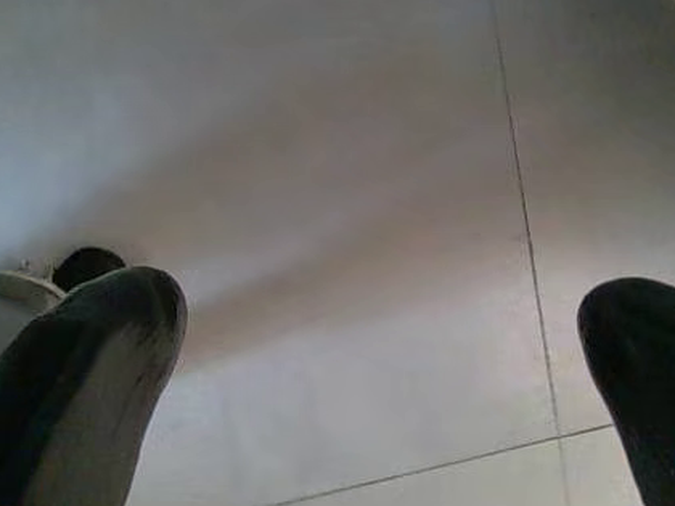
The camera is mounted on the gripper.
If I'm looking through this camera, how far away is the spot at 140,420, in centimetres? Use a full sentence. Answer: The depth of the spot at 140,420 is 8.8 cm.
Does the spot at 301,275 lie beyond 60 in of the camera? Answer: No.
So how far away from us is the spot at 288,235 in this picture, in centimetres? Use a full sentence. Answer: The spot at 288,235 has a depth from the camera of 62.3 cm.
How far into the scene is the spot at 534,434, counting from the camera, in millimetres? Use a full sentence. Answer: From where the picture was taken, the spot at 534,434 is about 693 mm away.
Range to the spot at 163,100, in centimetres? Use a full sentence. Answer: The spot at 163,100 lies at roughly 59.3 cm from the camera.
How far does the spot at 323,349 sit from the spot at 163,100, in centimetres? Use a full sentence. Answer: The straight-line distance between the spot at 163,100 and the spot at 323,349 is 28.4 cm.
